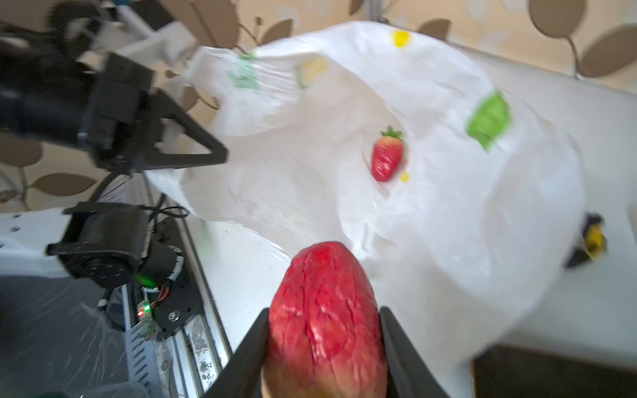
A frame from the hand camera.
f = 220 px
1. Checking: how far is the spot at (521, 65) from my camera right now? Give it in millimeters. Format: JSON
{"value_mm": 459}
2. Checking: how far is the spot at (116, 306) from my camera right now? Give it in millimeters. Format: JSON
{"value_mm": 366}
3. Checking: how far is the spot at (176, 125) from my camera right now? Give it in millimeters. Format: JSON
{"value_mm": 209}
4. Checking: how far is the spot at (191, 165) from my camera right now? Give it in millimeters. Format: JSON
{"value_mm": 212}
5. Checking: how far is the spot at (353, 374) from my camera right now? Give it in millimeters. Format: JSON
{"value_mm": 73}
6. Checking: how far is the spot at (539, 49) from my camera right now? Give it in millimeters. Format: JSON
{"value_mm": 444}
